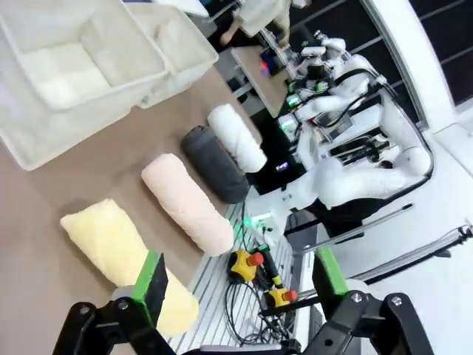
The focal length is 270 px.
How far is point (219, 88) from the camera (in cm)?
94.8
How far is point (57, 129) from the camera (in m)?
0.26
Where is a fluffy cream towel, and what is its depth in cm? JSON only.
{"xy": [181, 197], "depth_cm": 46.0}
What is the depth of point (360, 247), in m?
2.93
